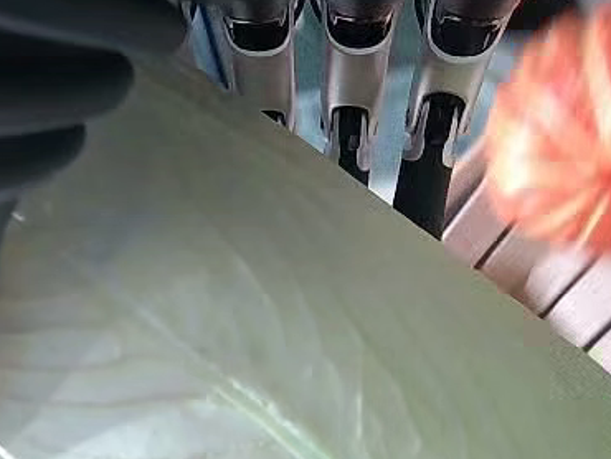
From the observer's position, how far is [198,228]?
3.93 inches

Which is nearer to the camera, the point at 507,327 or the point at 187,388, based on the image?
the point at 187,388

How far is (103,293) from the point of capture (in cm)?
9.4

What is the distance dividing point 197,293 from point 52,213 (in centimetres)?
2.9

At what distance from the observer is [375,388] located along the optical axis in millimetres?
99

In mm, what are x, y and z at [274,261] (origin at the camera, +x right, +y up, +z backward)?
(-6, -6, -103)

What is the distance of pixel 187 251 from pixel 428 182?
0.269ft

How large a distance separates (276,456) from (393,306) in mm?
38

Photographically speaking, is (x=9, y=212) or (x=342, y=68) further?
(x=342, y=68)

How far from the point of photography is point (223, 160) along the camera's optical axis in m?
0.11

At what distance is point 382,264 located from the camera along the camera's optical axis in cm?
11.0

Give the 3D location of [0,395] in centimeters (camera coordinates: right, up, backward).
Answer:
(-5.5, -3.0, -9.4)

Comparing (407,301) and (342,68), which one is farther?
(342,68)

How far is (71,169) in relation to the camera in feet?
0.32

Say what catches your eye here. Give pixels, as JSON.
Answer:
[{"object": "cabbage", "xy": [388, 431]}]

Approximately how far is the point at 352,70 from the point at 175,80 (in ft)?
0.20

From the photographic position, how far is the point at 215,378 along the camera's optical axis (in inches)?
3.70

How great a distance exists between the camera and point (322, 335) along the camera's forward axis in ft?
0.33
